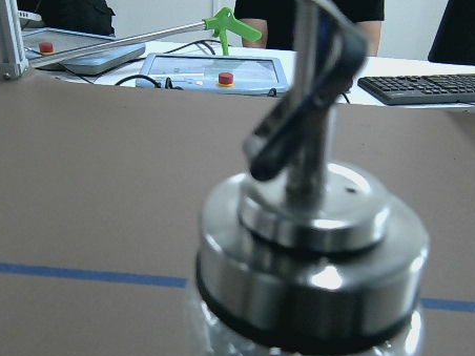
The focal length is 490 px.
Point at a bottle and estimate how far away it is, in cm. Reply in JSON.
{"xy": [306, 328], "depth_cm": 9.5}
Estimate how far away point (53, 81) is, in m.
0.669
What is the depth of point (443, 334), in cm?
31.2
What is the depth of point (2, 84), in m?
0.651
